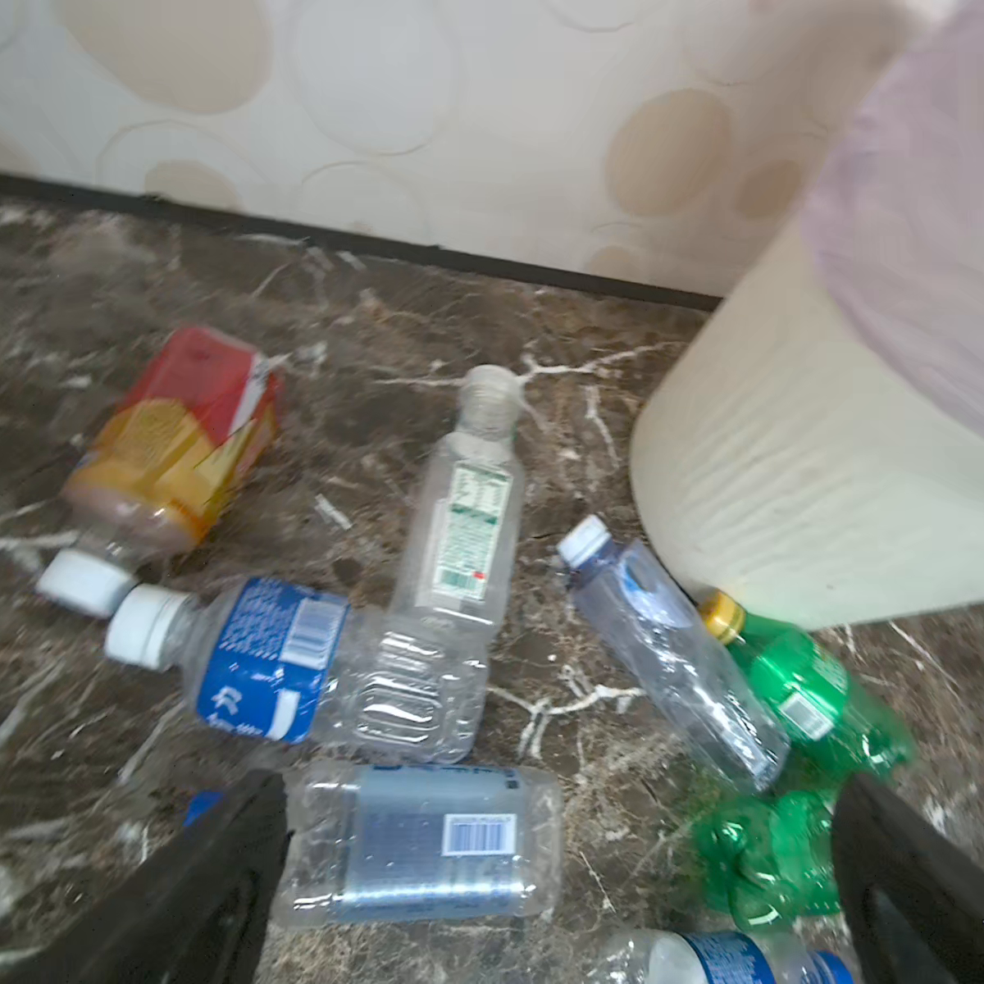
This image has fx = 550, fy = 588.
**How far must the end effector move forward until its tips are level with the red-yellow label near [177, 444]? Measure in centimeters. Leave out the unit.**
17.7

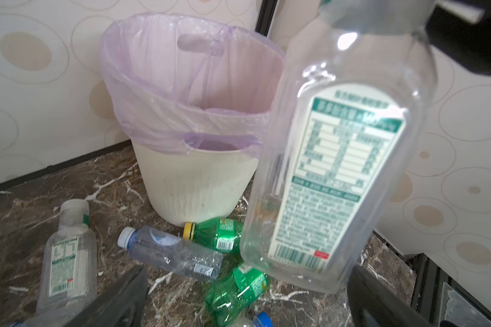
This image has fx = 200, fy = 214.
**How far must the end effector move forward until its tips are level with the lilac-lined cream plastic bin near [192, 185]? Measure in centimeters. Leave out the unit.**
19.5

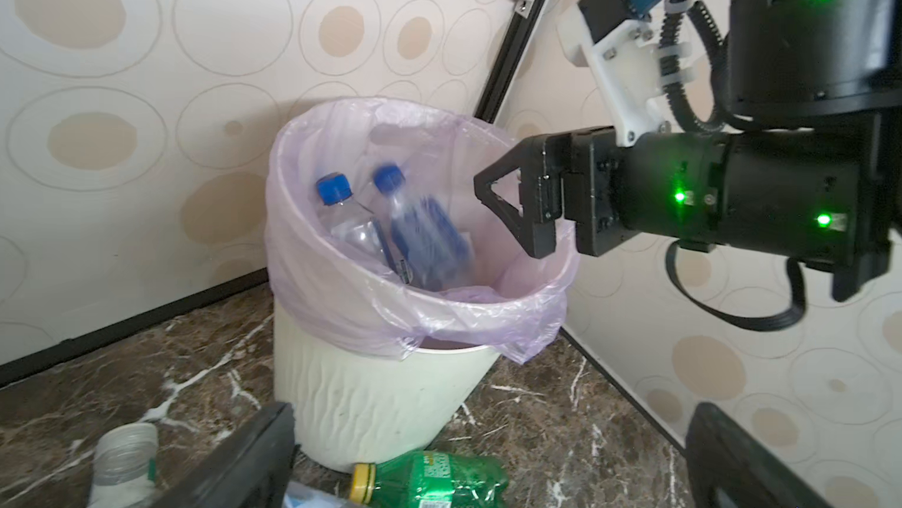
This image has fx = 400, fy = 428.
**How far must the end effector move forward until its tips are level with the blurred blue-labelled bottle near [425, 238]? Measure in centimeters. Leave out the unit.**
30.2

